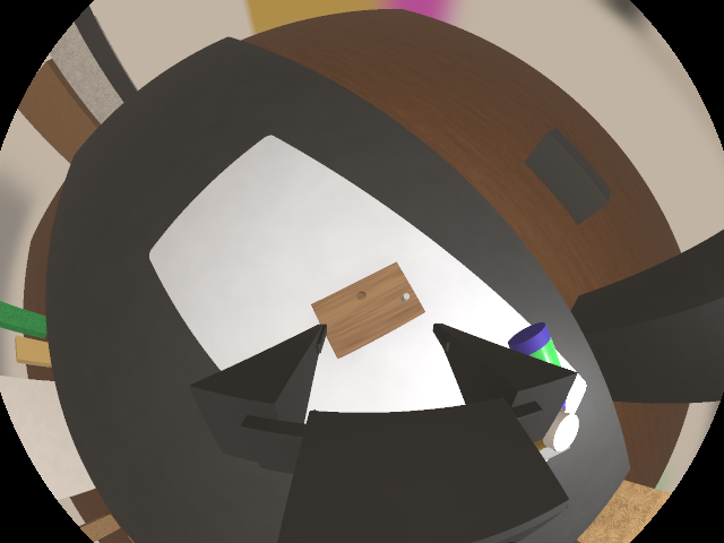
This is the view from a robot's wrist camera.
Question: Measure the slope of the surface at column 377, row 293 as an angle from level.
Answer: 0°

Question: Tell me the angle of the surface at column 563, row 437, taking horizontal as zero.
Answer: 0°

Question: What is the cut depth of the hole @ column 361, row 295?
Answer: 0.3 inches

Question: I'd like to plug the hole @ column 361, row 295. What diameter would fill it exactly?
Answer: 0.3 inches

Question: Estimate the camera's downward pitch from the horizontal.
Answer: 73°

